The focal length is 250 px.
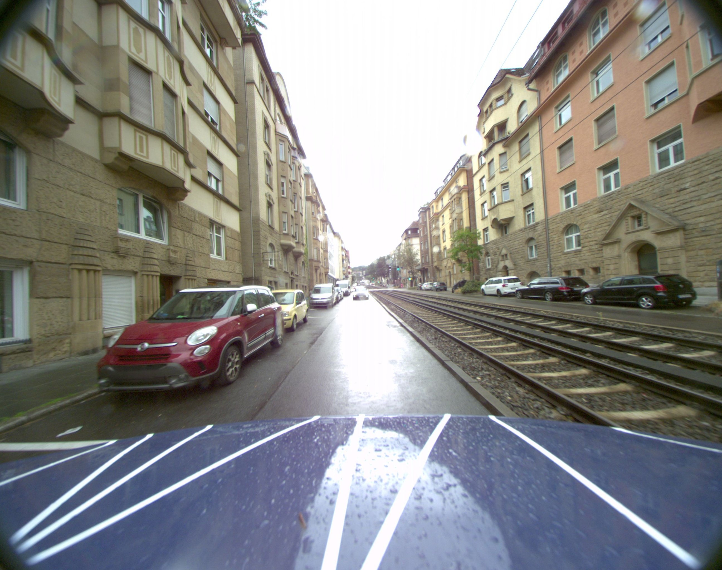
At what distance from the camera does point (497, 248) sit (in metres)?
29.9

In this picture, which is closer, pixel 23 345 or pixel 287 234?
pixel 23 345

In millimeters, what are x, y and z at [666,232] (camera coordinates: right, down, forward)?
(15644, -2829, 13056)

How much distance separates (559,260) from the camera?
20.7m

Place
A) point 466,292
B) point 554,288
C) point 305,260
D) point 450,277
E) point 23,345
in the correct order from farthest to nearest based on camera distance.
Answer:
1. point 450,277
2. point 305,260
3. point 466,292
4. point 554,288
5. point 23,345

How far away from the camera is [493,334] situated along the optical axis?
7.57 metres

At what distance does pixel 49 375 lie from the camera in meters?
5.09

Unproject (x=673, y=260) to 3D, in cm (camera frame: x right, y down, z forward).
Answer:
(1584, -137, 1290)

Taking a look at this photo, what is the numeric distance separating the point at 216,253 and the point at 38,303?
7.76 metres

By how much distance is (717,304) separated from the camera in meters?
9.19

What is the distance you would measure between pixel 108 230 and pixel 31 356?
135 inches

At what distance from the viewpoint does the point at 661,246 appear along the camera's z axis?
13418 millimetres

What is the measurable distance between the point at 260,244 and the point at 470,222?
104ft

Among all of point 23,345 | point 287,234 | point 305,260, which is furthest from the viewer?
point 305,260

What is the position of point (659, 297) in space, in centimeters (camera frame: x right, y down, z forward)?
(1176, 40, 1004)

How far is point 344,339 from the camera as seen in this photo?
7997 mm

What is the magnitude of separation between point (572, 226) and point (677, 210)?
685 centimetres

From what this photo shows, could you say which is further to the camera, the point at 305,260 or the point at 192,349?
the point at 305,260

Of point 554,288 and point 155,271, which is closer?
point 155,271

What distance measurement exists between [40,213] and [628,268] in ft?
82.5

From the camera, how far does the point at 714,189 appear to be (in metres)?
11.5

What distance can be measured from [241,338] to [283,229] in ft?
62.8

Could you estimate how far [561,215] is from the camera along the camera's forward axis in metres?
20.3
